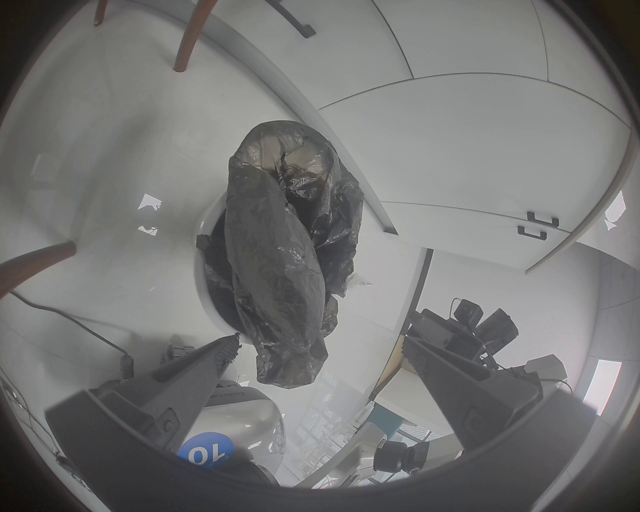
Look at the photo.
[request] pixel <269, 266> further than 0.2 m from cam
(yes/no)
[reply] no
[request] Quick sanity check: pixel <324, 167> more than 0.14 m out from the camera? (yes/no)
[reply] yes
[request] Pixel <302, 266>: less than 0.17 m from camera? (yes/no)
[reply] yes
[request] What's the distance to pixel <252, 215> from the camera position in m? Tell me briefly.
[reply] The camera is 0.108 m from pixel <252, 215>.
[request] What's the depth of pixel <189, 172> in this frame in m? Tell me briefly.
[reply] Roughly 0.267 m from the viewpoint.
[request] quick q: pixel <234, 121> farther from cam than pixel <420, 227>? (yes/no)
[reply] no
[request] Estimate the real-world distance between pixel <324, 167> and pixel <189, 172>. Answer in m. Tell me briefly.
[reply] The distance is about 0.279 m.
